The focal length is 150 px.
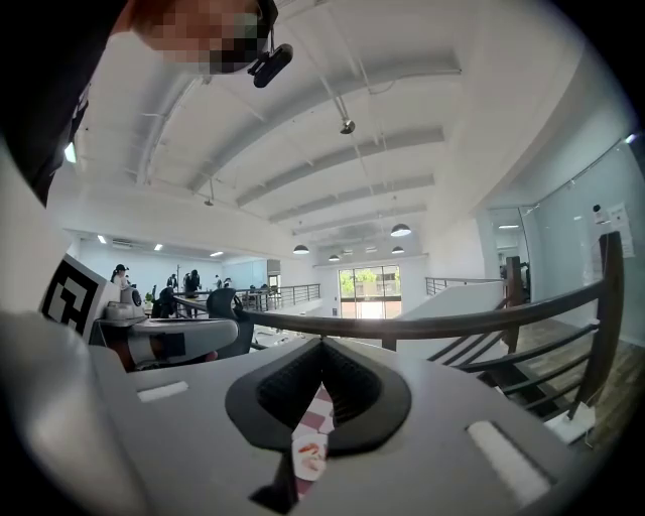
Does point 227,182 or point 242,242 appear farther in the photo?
point 242,242

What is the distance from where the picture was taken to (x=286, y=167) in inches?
121.75

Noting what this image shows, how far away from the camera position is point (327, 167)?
9.718 feet

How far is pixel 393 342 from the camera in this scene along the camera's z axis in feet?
1.753

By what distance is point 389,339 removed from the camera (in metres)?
0.540

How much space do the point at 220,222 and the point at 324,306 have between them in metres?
4.962

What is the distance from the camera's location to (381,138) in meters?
2.314

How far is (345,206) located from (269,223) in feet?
9.160

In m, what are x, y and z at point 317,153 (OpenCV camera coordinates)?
(-0.108, -2.254, 2.759)

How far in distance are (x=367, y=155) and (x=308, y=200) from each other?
233.0 centimetres

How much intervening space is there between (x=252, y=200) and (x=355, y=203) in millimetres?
3048

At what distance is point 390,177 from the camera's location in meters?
3.478

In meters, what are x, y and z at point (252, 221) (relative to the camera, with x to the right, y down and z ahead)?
(-2.430, -1.428, 4.876)

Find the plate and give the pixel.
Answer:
[308, 455]

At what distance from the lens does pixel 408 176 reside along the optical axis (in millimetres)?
3370

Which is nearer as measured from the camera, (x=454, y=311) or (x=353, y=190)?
(x=454, y=311)

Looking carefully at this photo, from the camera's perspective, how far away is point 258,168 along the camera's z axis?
116.90 inches

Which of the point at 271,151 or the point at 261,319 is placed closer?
the point at 261,319
